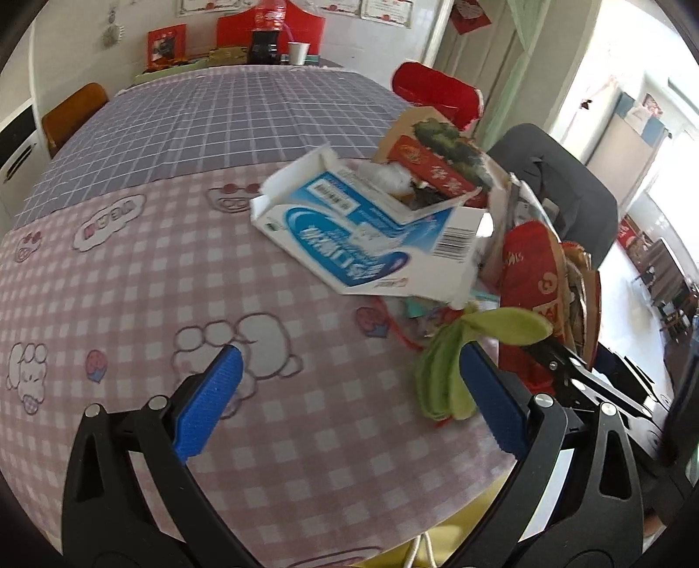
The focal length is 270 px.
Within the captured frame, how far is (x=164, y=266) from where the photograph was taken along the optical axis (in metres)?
0.172

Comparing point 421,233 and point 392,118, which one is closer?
point 421,233

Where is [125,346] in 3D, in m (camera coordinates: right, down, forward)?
(-0.151, 0.051, 0.127)

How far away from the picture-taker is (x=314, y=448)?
12.3 cm

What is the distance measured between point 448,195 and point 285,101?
382 millimetres

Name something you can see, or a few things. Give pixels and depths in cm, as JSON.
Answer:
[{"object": "blue-and-white barcoded carton", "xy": [363, 236], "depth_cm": 22.4}, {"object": "counter", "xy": [131, 284], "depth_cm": 15.5}, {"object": "green peel", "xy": [441, 372], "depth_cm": 13.4}]

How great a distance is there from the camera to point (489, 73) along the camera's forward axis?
1.520 metres

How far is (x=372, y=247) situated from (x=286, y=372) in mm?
121

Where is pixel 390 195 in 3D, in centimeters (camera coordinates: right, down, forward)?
(3.9, -7.5, 26.3)

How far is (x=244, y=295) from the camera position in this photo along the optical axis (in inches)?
6.88

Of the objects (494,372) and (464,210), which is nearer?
(494,372)

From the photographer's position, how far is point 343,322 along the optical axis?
0.178 meters

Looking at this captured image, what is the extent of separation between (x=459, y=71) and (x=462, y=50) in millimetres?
217

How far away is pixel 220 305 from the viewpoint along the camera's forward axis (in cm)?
16.6

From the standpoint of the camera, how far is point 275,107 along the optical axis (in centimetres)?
40.2

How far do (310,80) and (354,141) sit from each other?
1.299ft

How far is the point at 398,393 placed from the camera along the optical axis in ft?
0.503

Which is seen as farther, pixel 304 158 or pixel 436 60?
pixel 436 60
